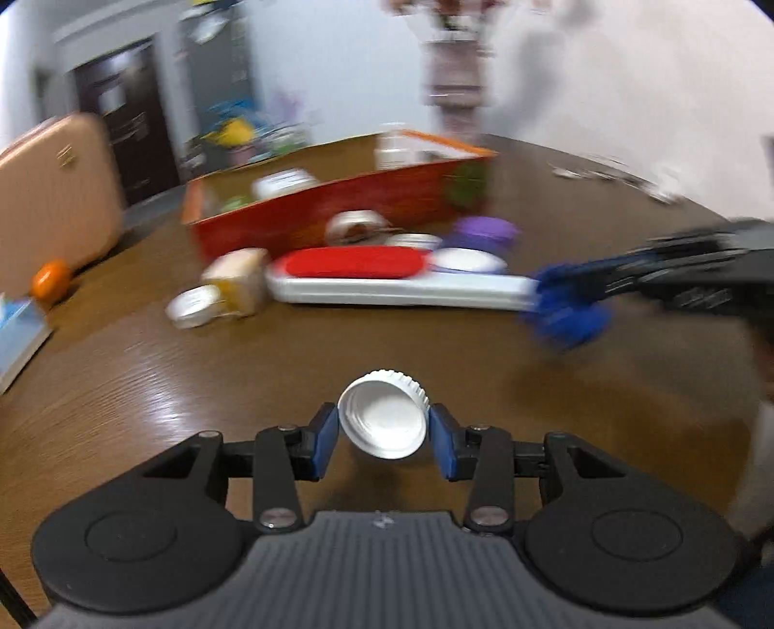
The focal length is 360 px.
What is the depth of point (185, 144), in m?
3.521
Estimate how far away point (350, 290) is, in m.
0.252
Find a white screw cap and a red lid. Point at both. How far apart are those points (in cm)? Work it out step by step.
White screw cap: pixel (383, 416), depth: about 15.6 cm
Red lid: pixel (351, 262), depth: about 26.0 cm
Gap in the image plane: about 8.8 cm
Depth gap = 26.0 - 15.6 = 10.4 cm
Straight-line distance = sqrt(gap in the image plane^2 + depth gap^2) = sqrt(8.8^2 + 10.4^2) = 13.6 cm
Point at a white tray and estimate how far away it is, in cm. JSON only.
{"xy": [402, 291], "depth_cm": 24.8}
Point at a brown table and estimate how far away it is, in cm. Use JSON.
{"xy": [194, 378], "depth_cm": 22.0}
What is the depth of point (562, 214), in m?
0.385
